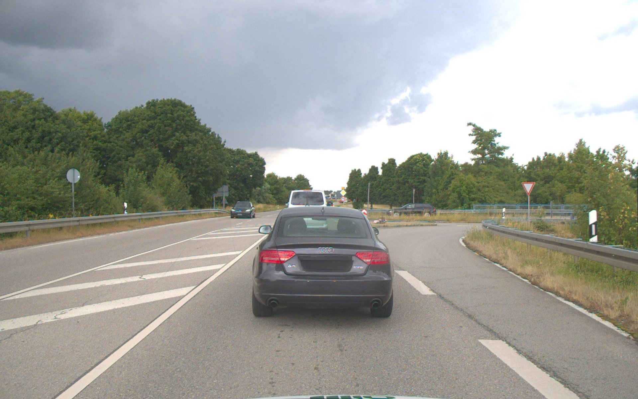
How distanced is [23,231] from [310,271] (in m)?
15.3

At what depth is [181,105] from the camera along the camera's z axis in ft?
196

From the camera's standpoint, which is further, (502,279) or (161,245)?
(161,245)

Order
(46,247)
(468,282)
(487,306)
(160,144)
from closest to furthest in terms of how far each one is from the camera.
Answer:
(487,306)
(468,282)
(46,247)
(160,144)

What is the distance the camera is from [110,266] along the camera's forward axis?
12181 mm

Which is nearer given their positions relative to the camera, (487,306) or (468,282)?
(487,306)

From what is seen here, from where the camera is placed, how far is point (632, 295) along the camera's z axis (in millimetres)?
7518

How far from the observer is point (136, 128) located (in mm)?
59544

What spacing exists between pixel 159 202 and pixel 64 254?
2652 cm

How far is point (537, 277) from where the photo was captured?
1016 centimetres

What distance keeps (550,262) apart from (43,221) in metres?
16.7

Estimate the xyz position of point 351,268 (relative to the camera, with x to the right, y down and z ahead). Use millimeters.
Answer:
(306, 782, 6129)

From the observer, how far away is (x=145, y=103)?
60652mm

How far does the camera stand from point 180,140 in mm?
55925

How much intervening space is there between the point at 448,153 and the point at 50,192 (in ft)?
206

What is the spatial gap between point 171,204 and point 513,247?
33.8 metres

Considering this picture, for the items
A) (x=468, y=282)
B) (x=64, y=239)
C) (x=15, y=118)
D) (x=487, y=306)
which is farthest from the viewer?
(x=15, y=118)

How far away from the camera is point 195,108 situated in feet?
204

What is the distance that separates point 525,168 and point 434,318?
257 ft

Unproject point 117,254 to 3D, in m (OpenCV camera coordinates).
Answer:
(-5.74, 1.53, 14.88)

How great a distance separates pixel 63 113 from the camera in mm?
60747

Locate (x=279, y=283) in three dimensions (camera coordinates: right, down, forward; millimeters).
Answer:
(-504, 932, 6020)

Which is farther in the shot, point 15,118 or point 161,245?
point 15,118
